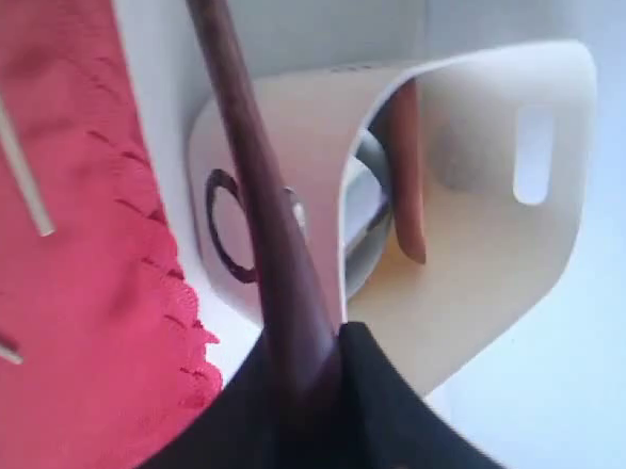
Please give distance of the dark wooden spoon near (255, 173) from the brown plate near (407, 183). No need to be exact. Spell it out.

Two hundred sixty-seven millimetres.

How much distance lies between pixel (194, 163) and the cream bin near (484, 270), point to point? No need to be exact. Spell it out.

Two hundred twenty-nine millimetres.

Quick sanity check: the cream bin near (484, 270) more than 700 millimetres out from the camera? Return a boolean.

False

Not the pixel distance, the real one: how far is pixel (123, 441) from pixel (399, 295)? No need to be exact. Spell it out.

Two hundred five millimetres.

